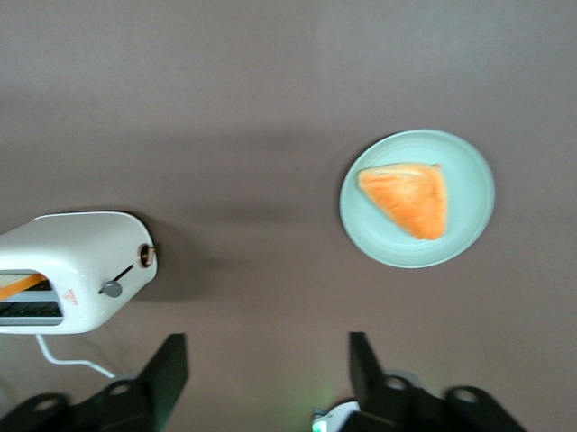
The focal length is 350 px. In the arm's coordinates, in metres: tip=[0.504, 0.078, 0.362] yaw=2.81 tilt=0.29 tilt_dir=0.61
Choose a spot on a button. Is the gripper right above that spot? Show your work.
Button: pixel (113, 288)
Where the gripper would land: (331, 162)
Gap right in the picture ≈ -0.269 m
Gap up in the picture ≈ -0.136 m
Picture right, in the arm's axes = (cos(yaw), sin(yaw)) = (cos(2.81), sin(2.81)) = (-0.946, 0.326)
Picture up, in the arm's axes = (-sin(yaw), cos(yaw)) = (-0.326, -0.946)
Move = gap right * picture right + gap up * picture up = -0.269 * (-0.946, 0.326) + (-0.136) * (-0.326, -0.946) = (0.299, 0.041) m
New position = tip + move = (0.504, 0.078) + (0.299, 0.041) = (0.803, 0.119) m
Distance to move = sqrt(0.299^2 + 0.041^2) = 0.302 m
Lined up (within 0.02 m)? 0.302 >= 0.02, so no
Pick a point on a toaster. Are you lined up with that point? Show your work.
Toaster: pixel (73, 271)
Where the gripper would land: (331, 162)
Gap right in the picture ≈ -0.304 m
Gap up in the picture ≈ -0.104 m
Picture right, in the arm's axes = (cos(yaw), sin(yaw)) = (cos(2.81), sin(2.81)) = (-0.946, 0.326)
Picture up, in the arm's axes = (-sin(yaw), cos(yaw)) = (-0.326, -0.946)
Move = gap right * picture right + gap up * picture up = -0.304 * (-0.946, 0.326) + (-0.104) * (-0.326, -0.946) = (0.321, -0.001) m
New position = tip + move = (0.504, 0.078) + (0.321, -0.001) = (0.825, 0.077) m
Distance to move = sqrt(0.321^2 + (-0.001)^2) = 0.321 m
Lined up (within 0.02 m)? 0.321 >= 0.02, so no
